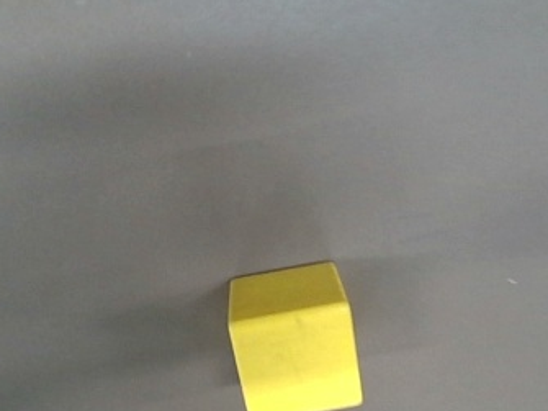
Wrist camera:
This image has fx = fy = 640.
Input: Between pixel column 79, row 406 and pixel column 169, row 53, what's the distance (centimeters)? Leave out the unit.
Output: 17.9
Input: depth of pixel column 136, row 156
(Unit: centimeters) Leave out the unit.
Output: 28.0
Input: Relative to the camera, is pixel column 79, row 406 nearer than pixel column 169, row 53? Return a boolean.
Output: false
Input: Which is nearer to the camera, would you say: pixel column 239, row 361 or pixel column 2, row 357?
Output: pixel column 239, row 361
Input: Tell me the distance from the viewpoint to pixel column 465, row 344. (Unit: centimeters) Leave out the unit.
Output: 31.1
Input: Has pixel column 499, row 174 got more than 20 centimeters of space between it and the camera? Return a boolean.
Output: true
